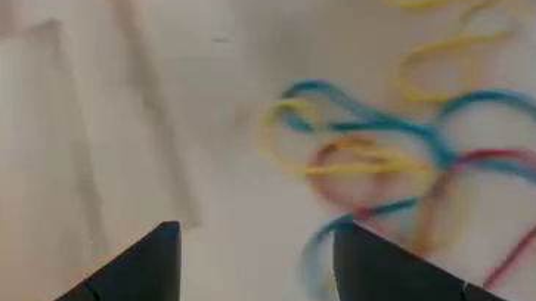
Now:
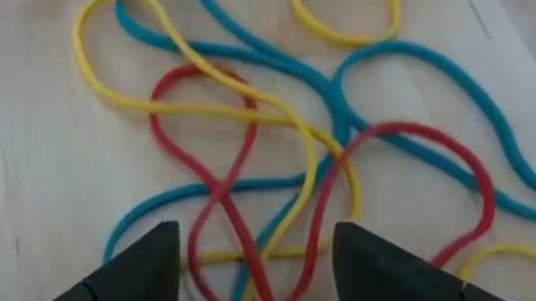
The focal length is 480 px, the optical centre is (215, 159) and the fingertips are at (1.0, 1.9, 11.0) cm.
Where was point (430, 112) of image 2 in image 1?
[508, 137]
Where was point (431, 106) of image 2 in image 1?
[509, 132]
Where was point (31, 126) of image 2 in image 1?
[248, 194]
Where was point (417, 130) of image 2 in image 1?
[497, 153]
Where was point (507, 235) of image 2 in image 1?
out of view
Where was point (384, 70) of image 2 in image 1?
[469, 113]
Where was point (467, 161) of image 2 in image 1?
out of view
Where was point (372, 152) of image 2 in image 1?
[466, 173]
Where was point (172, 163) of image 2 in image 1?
[334, 203]
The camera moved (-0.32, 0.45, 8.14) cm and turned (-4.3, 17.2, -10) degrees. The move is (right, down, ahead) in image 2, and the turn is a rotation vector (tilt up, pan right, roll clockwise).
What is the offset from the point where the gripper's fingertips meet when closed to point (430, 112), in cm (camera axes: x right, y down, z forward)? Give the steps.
In image 1: (508, 137)
Lens distortion: small
Without the rotation = (508, 137) rotated by (4.3, -17.2, 10) degrees = (340, 139)
Parallax in x = 340 − 430 = -90 px
Pixels from centre = 340 − 215 = 125 px
Depth = (focal length × move right − pixels from centre × move ahead) ÷ parallax = (480 × (-0.32) − 125 × 8.14) ÷ (-90) = (-153.6 − 1017.5) ÷ (-90) = -1171.1 ÷ (-90) = 13.0 cm
Right of the camera = (x − centre x) × depth ÷ focal length = (430 − 215) × 13.0 ÷ 480 = 5.8 cm
Down from the camera = (y − centre y) × depth ÷ focal length = (112 − 159) × 13.0 ÷ 480 = -1.3 cm
From the fingertips = (right, down, depth) − fingertips = (5.8, -1.3, 13.0) − (1.0, 1.9, 11.0) = (4.8, -3.2, 2.0) cm
Would closing now pinch that exact spot? no
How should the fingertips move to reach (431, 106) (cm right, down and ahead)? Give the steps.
In image 1: (509, 132)
Lens distortion: small
Without the rotation = (509, 132) rotated by (4.3, -17.2, 10) degrees = (341, 135)
Parallax in x = 341 − 431 = -90 px
Pixels from centre = 341 − 215 = 126 px
Depth = (focal length × move right − pixels from centre × move ahead) ÷ parallax = (480 × (-0.32) − 126 × 8.14) ÷ (-90) = (-153.6 − 1025.64) ÷ (-90) = -1179.24 ÷ (-90) = 13.1 cm
Right of the camera = (x − centre x) × depth ÷ focal length = (431 − 215) × 13.1 ÷ 480 = 5.9 cm
Down from the camera = (y − centre y) × depth ÷ focal length = (106 − 159) × 13.1 ÷ 480 = -1.4 cm
From the fingertips = (right, down, depth) − fingertips = (5.9, -1.4, 13.1) − (1.0, 1.9, 11.0) = (4.9, -3.3, 2.1) cm
Would closing now pinch that exact spot? no
